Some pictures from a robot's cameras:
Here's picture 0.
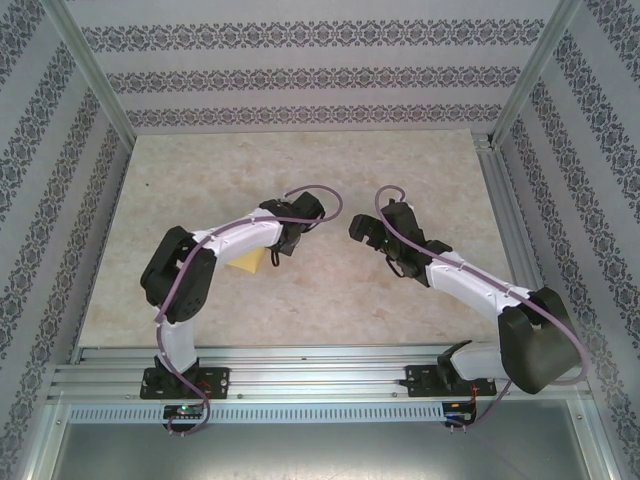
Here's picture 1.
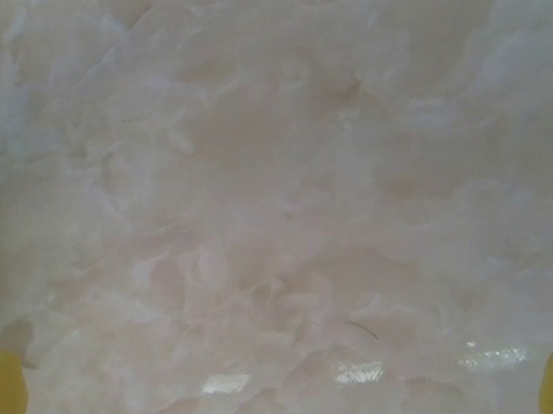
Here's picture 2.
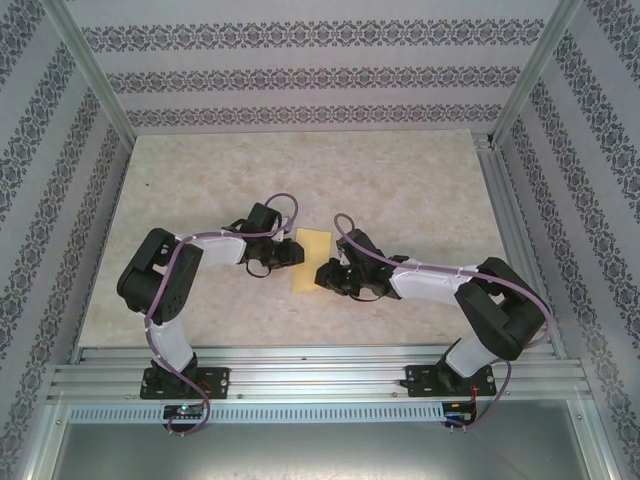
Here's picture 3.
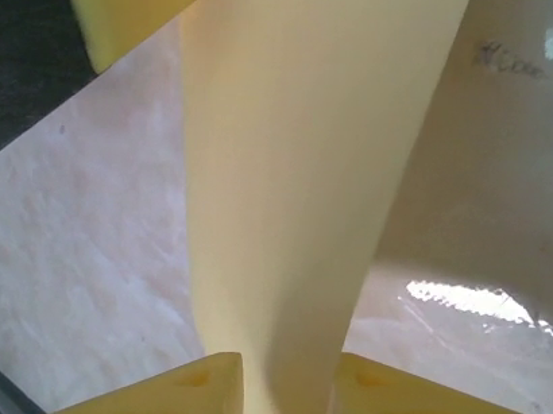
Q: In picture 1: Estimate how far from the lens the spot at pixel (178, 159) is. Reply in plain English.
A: Its depth is about 0.259 m.
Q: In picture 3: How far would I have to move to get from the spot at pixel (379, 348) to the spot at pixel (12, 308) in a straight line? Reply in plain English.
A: Roughly 0.261 m.
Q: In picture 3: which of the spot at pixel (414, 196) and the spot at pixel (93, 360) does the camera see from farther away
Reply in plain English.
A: The spot at pixel (93, 360).
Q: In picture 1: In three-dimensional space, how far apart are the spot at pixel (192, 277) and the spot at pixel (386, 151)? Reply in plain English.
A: Somewhere around 0.102 m.
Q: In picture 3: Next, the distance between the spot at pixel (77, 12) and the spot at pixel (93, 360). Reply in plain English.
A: Around 0.207 m, point to point.
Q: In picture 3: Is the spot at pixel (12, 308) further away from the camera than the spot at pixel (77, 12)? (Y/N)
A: Y
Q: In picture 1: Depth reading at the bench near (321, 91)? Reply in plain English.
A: Roughly 0.231 m from the viewpoint.
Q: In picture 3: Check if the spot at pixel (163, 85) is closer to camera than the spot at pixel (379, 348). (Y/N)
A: N
